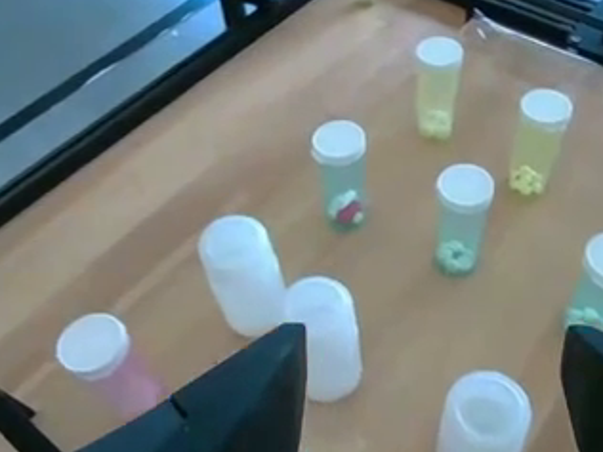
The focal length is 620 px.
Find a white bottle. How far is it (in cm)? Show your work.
Pixel: (241, 262)
Opposite edges: (210, 286), (278, 264)
Size in the image = sqrt((278 - 210)**2 + (286 - 264)**2) = 71 px
True size ~ 3.2 cm
Distance from the camera = focal length * true size / size in the image = 620 * 3.2 / 71 = 27.9 cm
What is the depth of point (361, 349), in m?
0.307
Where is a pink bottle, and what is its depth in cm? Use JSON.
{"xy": [96, 355], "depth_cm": 24.1}
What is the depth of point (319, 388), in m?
0.280
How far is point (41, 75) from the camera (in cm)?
203.3
